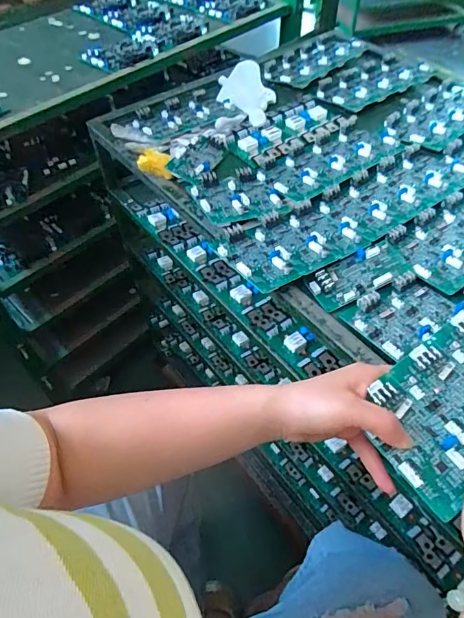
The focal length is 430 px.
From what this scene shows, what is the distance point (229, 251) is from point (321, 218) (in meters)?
0.127

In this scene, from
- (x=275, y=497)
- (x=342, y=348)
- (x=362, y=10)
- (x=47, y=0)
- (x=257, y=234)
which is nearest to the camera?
(x=342, y=348)

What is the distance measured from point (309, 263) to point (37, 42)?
81.6cm

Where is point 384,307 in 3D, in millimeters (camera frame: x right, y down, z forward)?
(152, -2, 432)

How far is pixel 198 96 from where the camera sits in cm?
69.5

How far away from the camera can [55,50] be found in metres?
0.865

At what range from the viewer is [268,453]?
80.8 cm

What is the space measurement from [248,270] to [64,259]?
22.77 inches

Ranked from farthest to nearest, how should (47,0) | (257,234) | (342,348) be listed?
(47,0)
(257,234)
(342,348)

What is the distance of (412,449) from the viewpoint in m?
0.333

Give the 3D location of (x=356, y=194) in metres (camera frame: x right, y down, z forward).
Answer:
(0.154, -0.141, 0.535)

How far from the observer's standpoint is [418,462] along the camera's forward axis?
1.077ft

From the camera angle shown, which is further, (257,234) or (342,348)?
(257,234)

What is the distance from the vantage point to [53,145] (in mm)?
908

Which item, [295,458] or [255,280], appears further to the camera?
[295,458]

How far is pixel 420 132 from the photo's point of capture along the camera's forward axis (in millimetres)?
616

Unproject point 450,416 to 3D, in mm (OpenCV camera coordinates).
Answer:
(173, 85, 342)

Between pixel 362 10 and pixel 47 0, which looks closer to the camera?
pixel 47 0

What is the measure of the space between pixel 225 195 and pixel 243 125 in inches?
6.83

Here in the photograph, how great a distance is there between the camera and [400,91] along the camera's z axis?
68.3 cm

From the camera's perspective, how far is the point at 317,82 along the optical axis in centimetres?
70.8

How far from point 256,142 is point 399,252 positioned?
271 millimetres

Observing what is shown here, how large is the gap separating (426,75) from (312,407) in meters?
0.639
